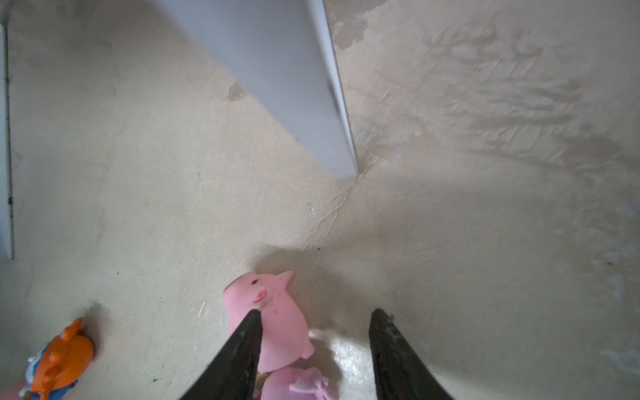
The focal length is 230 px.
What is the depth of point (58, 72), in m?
0.19
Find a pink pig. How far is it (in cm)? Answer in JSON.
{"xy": [254, 290], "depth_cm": 11.7}
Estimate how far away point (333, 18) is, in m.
0.13
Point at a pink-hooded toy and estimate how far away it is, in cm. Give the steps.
Pixel: (292, 384)
Edges: (264, 383), (327, 383)
Size in the image = 327 − 264 = 63 px
Actual size ≈ 3.1 cm
Depth = focal length × actual size ÷ size in the image = 230 × 3.1 ÷ 63 = 11.3 cm
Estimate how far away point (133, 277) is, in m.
0.15
